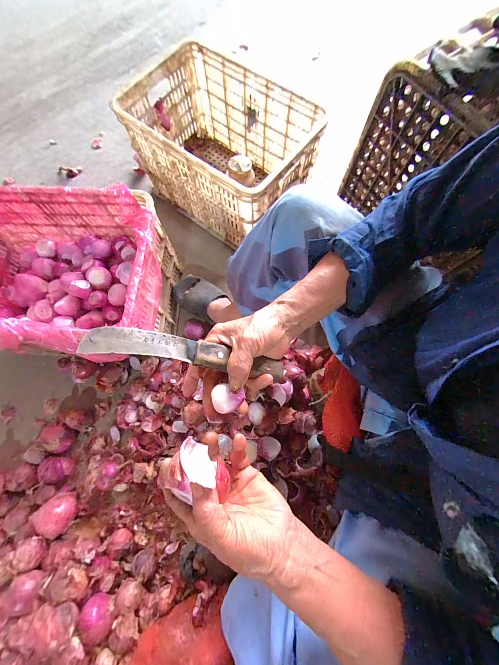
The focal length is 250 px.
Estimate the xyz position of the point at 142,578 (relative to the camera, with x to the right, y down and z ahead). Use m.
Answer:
(-0.253, 0.582, 0.593)

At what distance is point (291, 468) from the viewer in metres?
0.612

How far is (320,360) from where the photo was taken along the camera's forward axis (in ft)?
2.312

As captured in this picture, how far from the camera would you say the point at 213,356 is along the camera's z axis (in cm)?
28.5

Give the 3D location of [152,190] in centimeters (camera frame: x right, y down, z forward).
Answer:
(-36.2, -53.1, 93.7)

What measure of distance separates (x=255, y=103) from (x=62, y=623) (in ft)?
4.507

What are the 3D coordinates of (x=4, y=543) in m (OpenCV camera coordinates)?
(-0.608, 0.525, 0.623)

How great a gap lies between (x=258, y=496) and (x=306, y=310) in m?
0.213

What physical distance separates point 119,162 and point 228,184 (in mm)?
723

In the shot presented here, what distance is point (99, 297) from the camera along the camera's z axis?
63.4 centimetres

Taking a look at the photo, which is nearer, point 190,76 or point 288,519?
point 288,519

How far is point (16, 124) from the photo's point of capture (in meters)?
1.070

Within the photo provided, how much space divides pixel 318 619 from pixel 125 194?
75.1 centimetres

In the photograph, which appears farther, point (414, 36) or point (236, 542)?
point (414, 36)

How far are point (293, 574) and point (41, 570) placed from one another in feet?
2.398

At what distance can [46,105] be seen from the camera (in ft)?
3.344

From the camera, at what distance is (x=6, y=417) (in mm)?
743

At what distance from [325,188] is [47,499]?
1369mm

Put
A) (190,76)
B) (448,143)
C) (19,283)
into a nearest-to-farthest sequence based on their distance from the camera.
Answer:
(448,143), (19,283), (190,76)

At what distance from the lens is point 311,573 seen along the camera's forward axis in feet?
0.750

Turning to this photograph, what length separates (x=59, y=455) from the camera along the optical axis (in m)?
0.670

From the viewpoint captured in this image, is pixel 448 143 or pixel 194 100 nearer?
pixel 448 143

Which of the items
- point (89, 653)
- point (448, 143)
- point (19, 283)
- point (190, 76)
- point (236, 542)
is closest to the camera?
point (236, 542)
